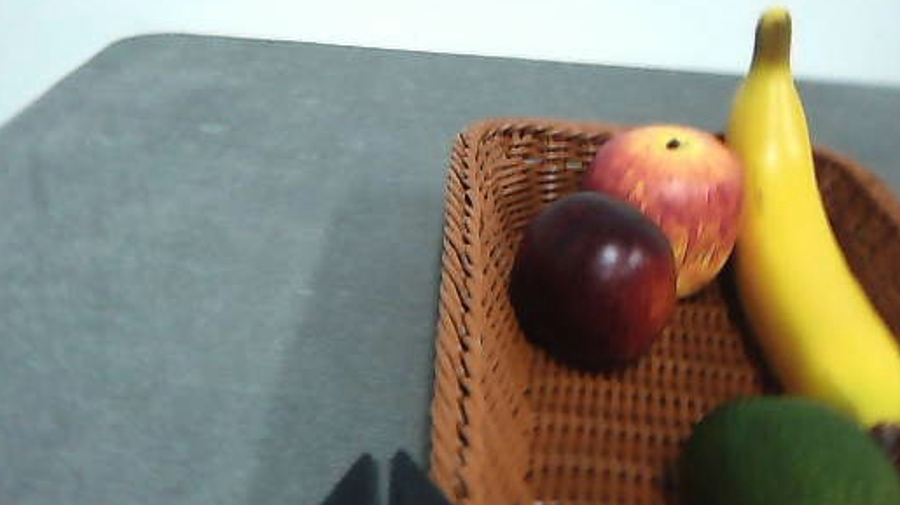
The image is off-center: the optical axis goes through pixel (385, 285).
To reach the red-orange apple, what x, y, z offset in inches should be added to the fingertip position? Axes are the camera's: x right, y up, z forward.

(4.6, 2.7, 8.0)

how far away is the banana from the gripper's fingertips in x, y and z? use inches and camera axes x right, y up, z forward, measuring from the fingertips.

(6.5, 1.5, 7.7)

